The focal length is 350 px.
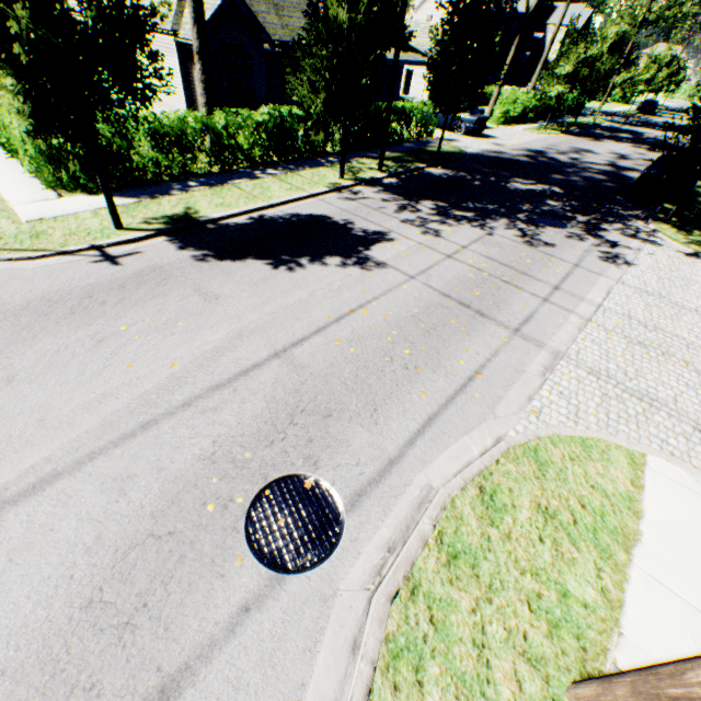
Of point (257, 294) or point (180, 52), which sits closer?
point (257, 294)

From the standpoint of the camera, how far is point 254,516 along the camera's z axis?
161 inches

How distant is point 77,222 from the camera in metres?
8.74

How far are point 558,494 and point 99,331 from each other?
24.9 ft

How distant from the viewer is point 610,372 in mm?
6621

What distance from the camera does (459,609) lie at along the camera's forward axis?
354cm

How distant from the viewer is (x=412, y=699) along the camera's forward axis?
303 cm

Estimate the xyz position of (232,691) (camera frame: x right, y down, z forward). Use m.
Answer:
(-1.01, 2.93, 3.01)

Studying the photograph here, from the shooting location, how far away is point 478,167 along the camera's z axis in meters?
17.7

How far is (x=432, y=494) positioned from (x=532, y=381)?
308 cm

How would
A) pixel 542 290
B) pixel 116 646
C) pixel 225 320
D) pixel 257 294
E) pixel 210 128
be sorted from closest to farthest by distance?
pixel 116 646 → pixel 225 320 → pixel 257 294 → pixel 542 290 → pixel 210 128

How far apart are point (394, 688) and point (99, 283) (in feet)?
26.6

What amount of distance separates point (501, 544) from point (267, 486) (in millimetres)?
2842

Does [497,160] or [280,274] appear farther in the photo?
[497,160]

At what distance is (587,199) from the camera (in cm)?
1513

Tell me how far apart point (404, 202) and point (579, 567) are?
11.6 meters

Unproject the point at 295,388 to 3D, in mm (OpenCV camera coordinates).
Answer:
(-886, 606, 5617)

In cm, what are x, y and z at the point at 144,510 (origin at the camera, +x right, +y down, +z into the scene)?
(-236, 183, 400)

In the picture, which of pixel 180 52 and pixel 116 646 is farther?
pixel 180 52

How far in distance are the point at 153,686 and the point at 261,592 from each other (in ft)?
3.41

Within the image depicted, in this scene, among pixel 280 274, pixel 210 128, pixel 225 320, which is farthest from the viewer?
pixel 210 128

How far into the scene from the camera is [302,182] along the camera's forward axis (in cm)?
1273

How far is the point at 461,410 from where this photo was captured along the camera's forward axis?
18.4 feet
